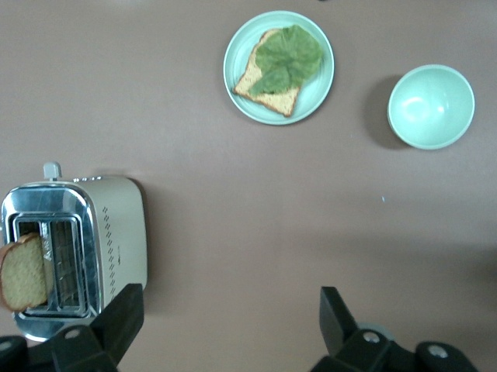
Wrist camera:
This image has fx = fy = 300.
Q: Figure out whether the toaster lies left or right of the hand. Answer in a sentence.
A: The answer is left.
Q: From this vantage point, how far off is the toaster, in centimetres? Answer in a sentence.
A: I'd say 43.9cm.
